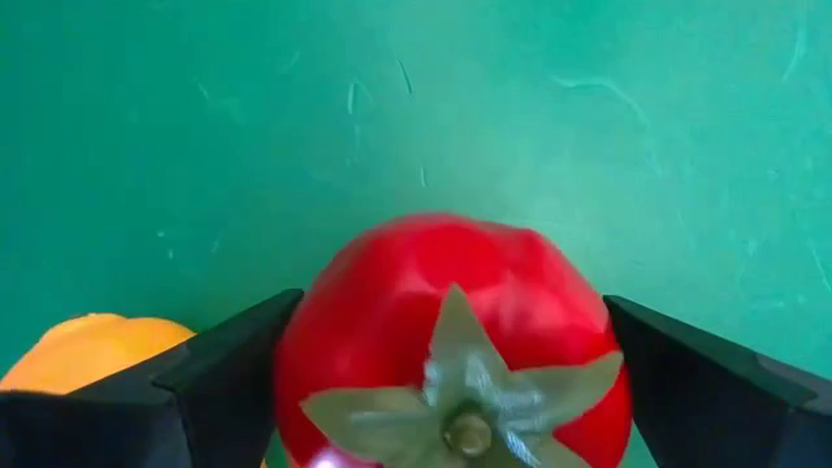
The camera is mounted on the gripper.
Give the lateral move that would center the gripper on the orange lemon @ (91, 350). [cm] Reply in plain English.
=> Something like 8.3 cm to the left.
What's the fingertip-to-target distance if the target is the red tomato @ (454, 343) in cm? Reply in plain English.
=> 4.3 cm, roughly.
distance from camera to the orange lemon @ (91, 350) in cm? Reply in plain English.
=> About 9.4 cm from the camera.
